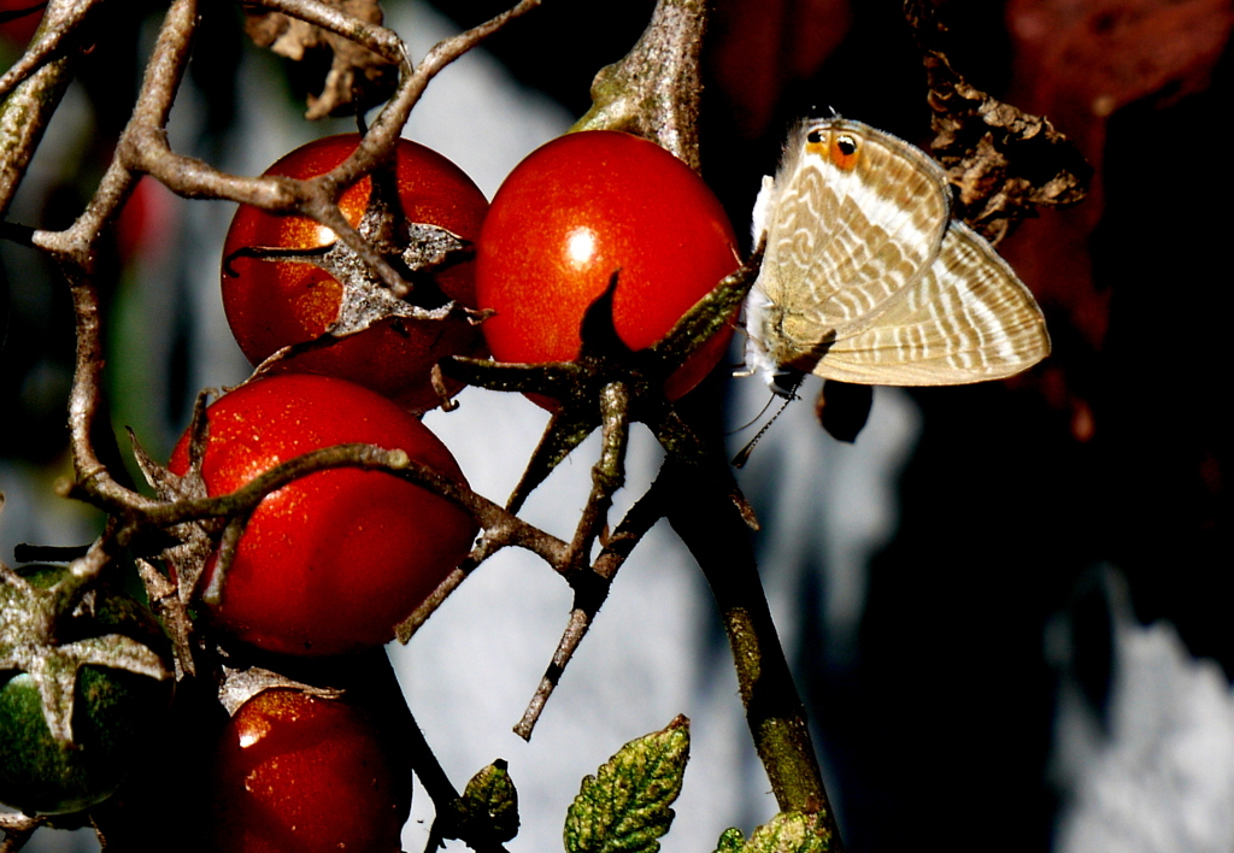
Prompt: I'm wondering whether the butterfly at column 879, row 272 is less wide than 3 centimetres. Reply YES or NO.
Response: YES

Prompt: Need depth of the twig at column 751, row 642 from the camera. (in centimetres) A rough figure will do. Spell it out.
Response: ten centimetres

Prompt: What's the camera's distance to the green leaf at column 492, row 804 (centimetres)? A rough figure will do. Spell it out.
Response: ten centimetres

